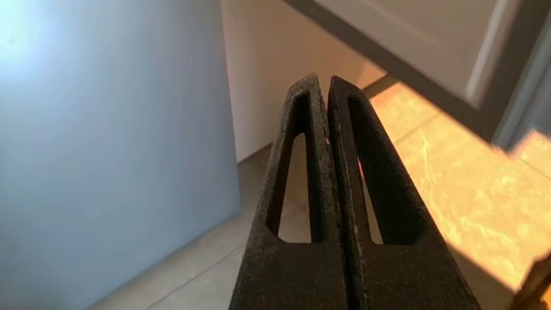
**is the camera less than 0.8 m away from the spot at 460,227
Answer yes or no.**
no

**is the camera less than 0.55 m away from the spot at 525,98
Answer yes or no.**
yes

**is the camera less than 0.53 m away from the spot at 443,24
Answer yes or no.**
yes

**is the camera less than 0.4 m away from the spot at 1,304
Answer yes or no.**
no

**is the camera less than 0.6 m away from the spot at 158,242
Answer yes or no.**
no

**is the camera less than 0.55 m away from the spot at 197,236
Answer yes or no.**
no

